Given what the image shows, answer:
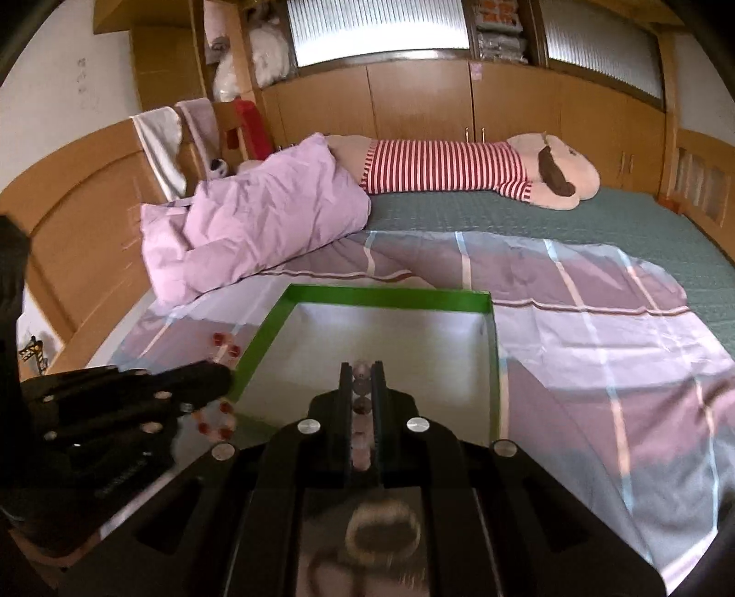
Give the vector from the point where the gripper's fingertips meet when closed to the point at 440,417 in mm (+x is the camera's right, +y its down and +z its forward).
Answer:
(81, 91, 148)

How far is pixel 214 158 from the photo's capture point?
28.51 inches

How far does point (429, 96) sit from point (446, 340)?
940 mm

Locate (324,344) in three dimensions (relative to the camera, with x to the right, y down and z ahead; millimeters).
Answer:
(-55, 64, 390)

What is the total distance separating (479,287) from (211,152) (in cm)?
84.2

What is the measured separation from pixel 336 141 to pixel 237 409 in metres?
0.84

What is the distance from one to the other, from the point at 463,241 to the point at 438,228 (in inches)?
3.41

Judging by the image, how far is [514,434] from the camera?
0.803ft

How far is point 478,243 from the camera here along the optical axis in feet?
1.78

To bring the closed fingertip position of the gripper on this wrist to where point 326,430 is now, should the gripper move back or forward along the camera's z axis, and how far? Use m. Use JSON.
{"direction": "back", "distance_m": 0.048}

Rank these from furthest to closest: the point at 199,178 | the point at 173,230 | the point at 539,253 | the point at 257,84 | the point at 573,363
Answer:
1. the point at 257,84
2. the point at 199,178
3. the point at 173,230
4. the point at 539,253
5. the point at 573,363

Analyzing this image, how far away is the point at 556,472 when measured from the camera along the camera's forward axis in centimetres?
19.5

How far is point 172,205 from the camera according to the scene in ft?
1.92

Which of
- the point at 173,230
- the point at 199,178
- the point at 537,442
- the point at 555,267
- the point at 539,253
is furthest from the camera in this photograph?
the point at 199,178

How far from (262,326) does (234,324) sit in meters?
0.16

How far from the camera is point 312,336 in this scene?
1.327 ft

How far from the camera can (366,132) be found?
0.97m

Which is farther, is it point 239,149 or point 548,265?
point 239,149

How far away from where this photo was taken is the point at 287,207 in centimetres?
56.3

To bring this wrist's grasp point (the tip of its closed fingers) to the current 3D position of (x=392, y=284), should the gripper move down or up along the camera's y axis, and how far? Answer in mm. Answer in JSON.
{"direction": "up", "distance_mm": 59}

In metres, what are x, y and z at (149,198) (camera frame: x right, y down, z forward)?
(-0.548, -0.257, 0.537)

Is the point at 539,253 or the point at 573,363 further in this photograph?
the point at 539,253

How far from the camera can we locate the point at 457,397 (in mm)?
295

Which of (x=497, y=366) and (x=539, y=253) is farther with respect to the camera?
(x=539, y=253)

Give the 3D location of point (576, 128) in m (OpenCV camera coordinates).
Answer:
(0.854, -0.682, 0.729)

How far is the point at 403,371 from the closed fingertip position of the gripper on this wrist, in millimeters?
219

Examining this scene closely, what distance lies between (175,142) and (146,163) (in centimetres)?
11.5
